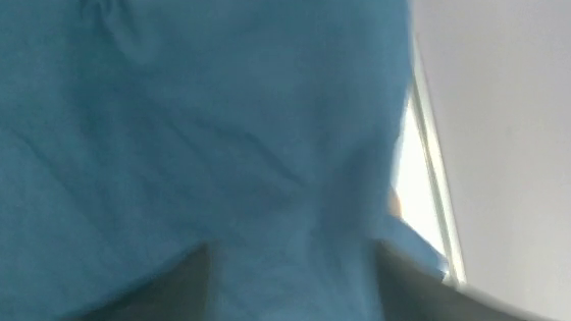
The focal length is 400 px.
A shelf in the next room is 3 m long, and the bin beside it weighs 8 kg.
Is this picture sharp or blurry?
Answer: Blurry and soft
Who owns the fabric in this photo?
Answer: The photo doesn't show who owns the fabric, so I can't tell.
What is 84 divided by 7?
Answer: 84 divided by 7 is 12.
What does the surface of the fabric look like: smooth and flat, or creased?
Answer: It is creased, with soft folds and wrinkles running across it.
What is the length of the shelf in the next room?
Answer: 3 m
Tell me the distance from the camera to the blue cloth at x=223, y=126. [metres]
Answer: about 0.153 meters
